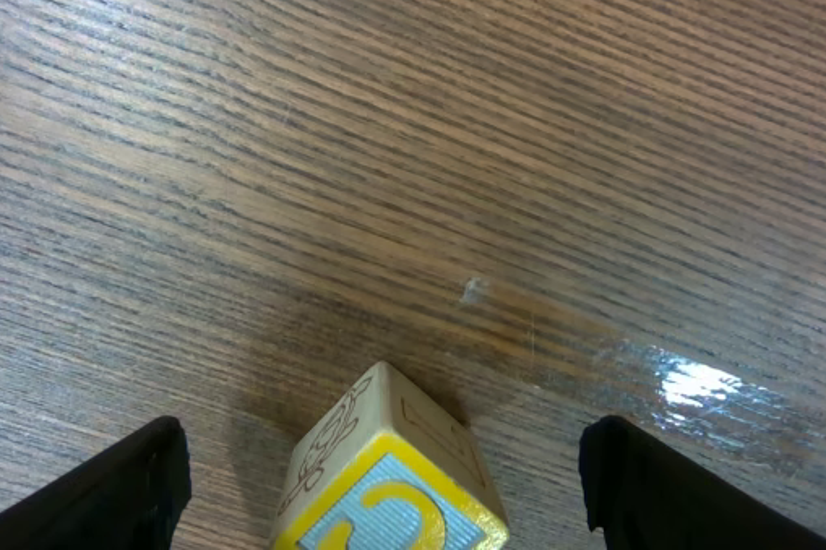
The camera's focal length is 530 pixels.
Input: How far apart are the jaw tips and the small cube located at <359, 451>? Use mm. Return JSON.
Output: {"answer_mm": 13}
